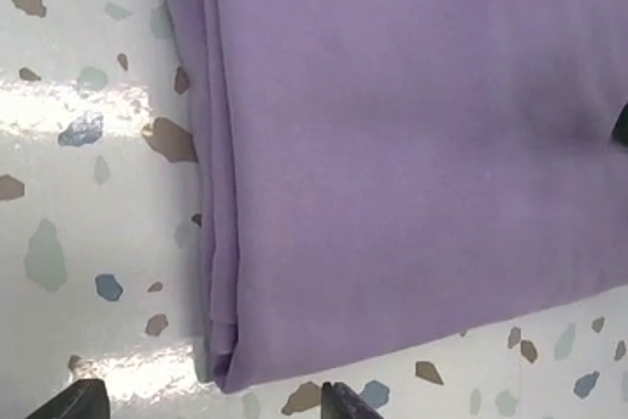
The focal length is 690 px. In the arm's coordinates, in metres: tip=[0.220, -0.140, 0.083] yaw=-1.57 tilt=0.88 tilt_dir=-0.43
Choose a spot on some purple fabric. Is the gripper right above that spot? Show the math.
Purple fabric: pixel (416, 39)
Spot straight below the gripper: (109, 343)
Offset right in the image ≈ 0.105 m
Offset up in the image ≈ 0.104 m
Image right, in the arm's axes = (cos(yaw), sin(yaw)) = (cos(-1.57), sin(-1.57)) = (0.001, -1.000)
Image up, in the arm's axes = (-sin(yaw), cos(yaw)) = (1.000, 0.001)
Move = offset right · image right + offset up · image up = 0.105 · (0.001, -1.000) + 0.104 · (1.000, 0.001) = (0.104, -0.105) m
New position = tip + move = (0.220, -0.140) + (0.104, -0.105) = (0.324, -0.245) m
Length of the move = √(0.104² + (-0.105)²) = 0.148 m
Lined up (within 0.02 m)? 0.148 ≥ 0.02, so no
